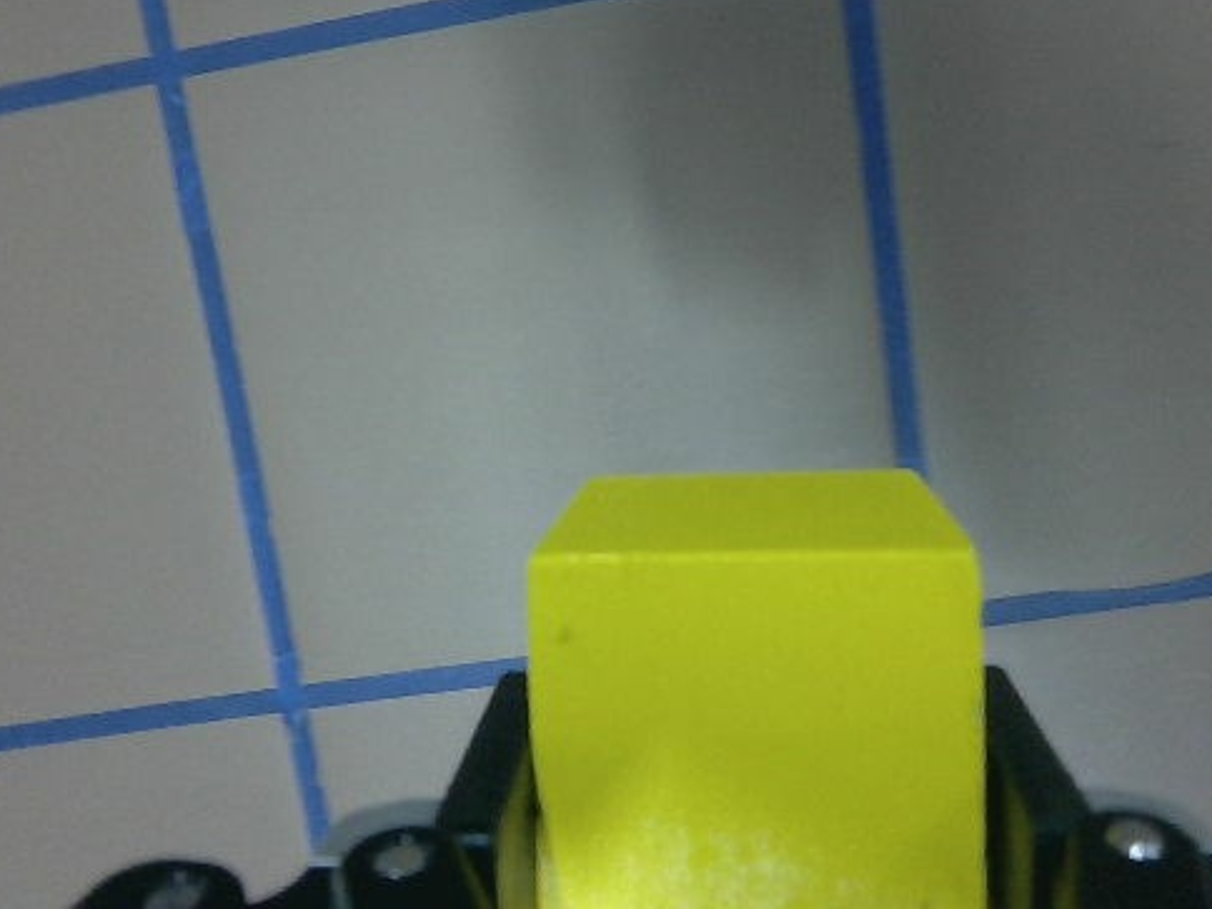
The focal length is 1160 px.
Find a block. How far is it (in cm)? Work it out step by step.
Position in the image: (757, 644)
Edges: (532, 689), (980, 689)
Apparent size = 980 - 532 = 448 px
Actual size ≈ 5.0 cm
Depth = focal length * actual size / apparent size = 1160 * 5.0 / 448 = 12.9 cm
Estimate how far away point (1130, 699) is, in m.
0.41
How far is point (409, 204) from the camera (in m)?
0.41
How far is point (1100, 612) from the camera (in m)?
0.41
